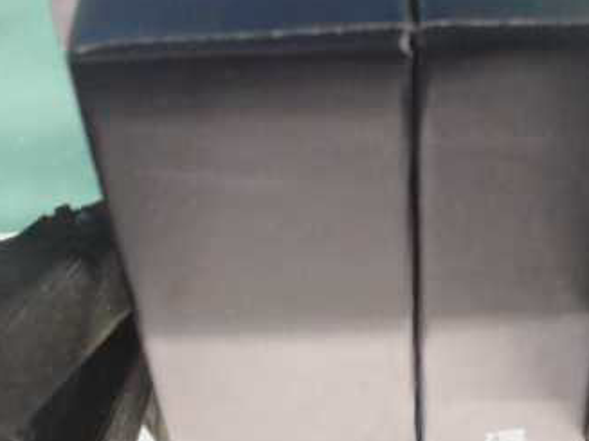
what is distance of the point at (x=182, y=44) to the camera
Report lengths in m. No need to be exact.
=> roughly 0.10m
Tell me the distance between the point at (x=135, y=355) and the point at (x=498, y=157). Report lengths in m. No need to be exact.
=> roughly 0.06m
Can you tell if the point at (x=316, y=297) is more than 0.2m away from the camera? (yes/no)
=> no
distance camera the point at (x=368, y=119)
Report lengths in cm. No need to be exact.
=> roughly 11cm
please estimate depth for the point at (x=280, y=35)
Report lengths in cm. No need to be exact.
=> roughly 10cm
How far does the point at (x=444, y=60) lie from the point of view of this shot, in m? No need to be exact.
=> roughly 0.10m
